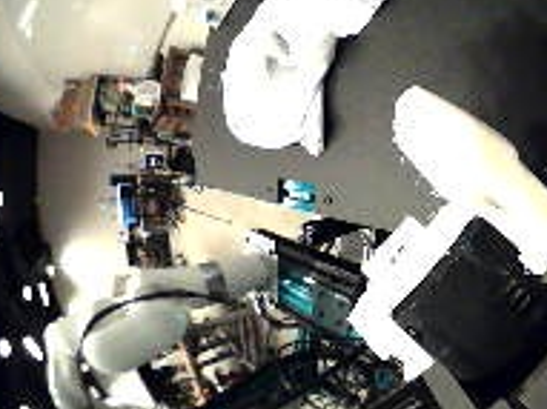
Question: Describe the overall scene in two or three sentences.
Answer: The view is tilted and overexposed, showing a dark grey surface with a bright white, crumpled-looking item on it. Pale and black equipment fills the lower right. Beyond the surface is a cluttered room with furniture and assorted equipment.

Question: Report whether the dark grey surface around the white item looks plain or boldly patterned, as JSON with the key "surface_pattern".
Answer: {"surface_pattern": "plain"}

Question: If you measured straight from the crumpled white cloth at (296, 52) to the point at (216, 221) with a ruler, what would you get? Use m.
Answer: ~2.75 m

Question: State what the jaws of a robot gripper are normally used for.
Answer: Gripping and holding objects

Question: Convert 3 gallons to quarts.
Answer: 12 quarts

